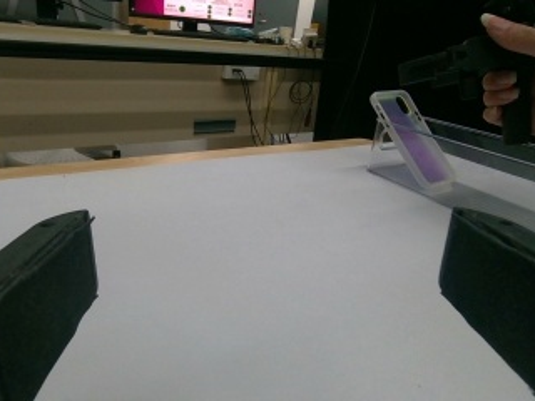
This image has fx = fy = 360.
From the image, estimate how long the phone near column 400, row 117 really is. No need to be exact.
15 cm
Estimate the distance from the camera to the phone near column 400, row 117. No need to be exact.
48 cm
